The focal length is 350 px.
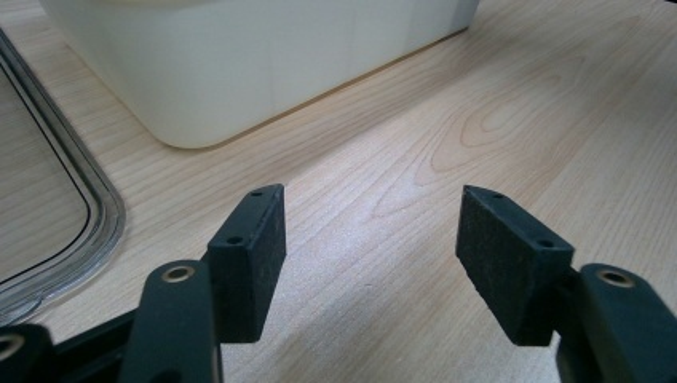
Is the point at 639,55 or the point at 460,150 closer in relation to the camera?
the point at 460,150

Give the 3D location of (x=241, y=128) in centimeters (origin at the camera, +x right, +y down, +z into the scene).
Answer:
(-5.1, -3.3, 18.1)

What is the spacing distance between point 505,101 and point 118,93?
231 mm

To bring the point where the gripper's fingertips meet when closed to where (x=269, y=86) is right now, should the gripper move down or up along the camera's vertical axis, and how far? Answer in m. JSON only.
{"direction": "up", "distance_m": 0.061}

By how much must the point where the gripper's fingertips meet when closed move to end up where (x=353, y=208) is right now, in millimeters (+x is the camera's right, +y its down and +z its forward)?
(-3, 0, 44)

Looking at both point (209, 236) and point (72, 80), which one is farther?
point (72, 80)

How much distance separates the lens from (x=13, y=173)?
0.157 metres

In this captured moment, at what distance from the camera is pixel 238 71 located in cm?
15.8

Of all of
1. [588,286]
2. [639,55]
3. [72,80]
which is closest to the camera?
[588,286]

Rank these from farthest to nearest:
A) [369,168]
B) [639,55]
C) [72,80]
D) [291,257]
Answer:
[639,55], [72,80], [369,168], [291,257]

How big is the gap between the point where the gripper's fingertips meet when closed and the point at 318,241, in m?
0.038

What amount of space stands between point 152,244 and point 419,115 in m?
0.158

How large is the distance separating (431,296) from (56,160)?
0.598 feet

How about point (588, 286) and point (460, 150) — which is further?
point (460, 150)

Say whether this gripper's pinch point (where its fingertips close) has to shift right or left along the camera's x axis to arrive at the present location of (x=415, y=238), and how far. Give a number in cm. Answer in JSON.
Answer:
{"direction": "right", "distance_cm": 2.3}

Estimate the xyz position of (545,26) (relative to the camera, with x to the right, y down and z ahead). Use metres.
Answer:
(0.191, -0.153, 0.318)

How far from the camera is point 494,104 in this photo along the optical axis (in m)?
0.224

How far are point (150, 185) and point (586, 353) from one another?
16.6cm

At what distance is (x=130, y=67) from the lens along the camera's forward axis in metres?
0.143

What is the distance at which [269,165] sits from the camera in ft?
0.567

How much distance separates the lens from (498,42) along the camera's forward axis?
289 millimetres

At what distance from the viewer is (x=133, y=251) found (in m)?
0.136

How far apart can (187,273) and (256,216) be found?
0.020 meters

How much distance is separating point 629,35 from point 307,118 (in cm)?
32.1

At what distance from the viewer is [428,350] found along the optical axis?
0.384 ft

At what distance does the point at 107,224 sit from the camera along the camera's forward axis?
0.142 m

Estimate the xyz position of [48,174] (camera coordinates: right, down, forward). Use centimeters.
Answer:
(-13.3, -0.8, 15.8)
